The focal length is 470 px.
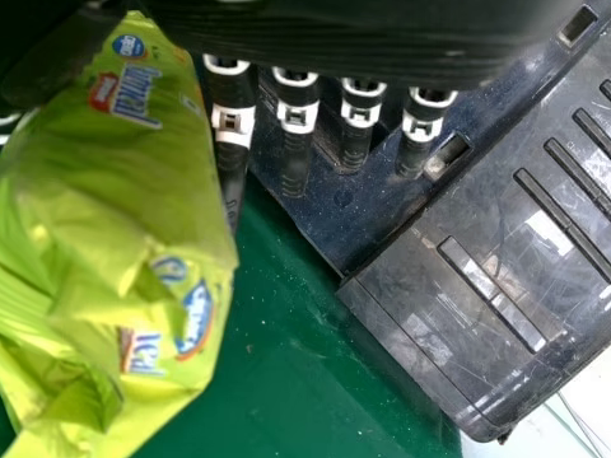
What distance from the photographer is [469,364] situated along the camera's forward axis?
0.188 m

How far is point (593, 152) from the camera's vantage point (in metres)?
0.168

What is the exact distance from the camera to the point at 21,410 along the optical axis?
0.067 meters

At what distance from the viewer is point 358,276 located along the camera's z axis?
20.1 centimetres

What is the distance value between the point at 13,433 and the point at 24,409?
0.39 inches

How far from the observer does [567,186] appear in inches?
6.80

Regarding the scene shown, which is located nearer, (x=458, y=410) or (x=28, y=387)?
(x=28, y=387)

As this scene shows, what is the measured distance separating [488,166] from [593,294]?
72 millimetres

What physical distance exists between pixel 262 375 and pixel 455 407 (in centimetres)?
9.5

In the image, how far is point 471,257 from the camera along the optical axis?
186 millimetres

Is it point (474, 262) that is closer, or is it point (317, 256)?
point (474, 262)

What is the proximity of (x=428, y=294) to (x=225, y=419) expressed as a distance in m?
0.105

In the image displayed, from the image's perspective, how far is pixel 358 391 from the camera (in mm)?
182

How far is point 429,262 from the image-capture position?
0.191 m

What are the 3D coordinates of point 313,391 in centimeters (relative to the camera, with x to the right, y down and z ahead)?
(0.3, 5.7, 15.9)

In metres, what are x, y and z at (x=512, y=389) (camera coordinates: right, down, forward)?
(0.088, 0.072, 0.184)

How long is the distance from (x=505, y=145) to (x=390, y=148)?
6.1cm

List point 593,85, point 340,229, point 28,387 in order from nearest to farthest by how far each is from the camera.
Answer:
point 28,387 < point 593,85 < point 340,229

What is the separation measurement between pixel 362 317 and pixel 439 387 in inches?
1.82

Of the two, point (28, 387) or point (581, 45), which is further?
point (581, 45)

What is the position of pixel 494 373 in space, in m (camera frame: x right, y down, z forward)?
(0.079, 0.064, 0.185)

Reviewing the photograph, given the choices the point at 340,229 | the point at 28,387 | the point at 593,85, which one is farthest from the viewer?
the point at 340,229

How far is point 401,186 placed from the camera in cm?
22.2
